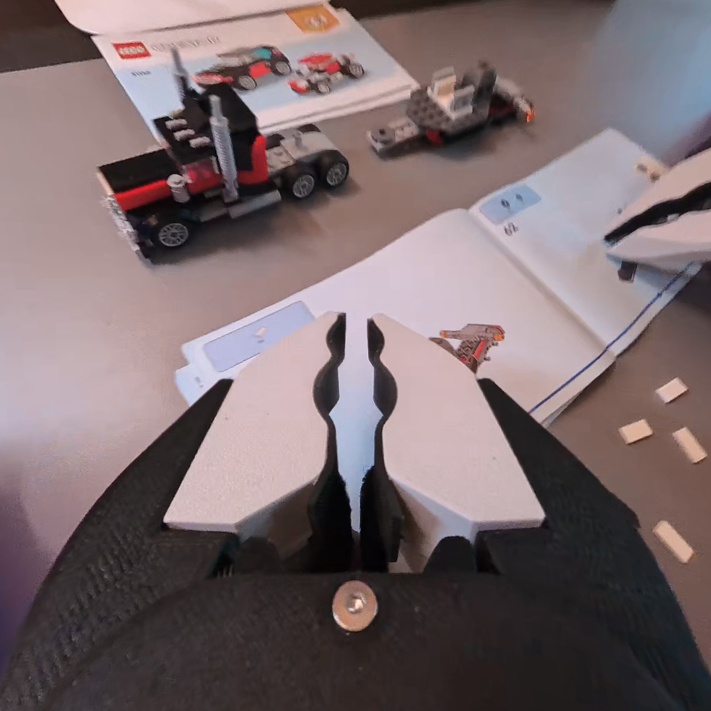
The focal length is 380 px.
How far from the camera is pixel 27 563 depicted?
0.140 metres

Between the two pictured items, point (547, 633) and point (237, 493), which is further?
point (237, 493)

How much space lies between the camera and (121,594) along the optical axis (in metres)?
0.055

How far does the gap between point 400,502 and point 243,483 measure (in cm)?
2.9

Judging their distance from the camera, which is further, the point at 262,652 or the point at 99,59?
the point at 99,59

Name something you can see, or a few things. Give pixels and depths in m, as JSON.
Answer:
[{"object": "open instruction booklet", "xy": [444, 286], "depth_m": 0.220}]

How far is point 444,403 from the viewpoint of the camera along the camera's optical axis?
0.088m

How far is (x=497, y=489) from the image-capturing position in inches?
2.71

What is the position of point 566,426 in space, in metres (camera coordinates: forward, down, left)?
(0.193, 0.036, -0.108)

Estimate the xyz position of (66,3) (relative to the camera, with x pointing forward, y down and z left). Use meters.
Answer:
(0.281, -0.267, 0.219)

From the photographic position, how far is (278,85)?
277mm

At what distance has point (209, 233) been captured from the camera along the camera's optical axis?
215 millimetres

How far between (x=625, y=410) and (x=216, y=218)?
251mm

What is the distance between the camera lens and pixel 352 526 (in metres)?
0.160

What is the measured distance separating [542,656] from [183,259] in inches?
8.47

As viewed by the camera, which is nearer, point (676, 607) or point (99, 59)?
point (676, 607)

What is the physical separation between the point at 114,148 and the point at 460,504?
11.05 inches

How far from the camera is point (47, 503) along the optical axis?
0.149 m
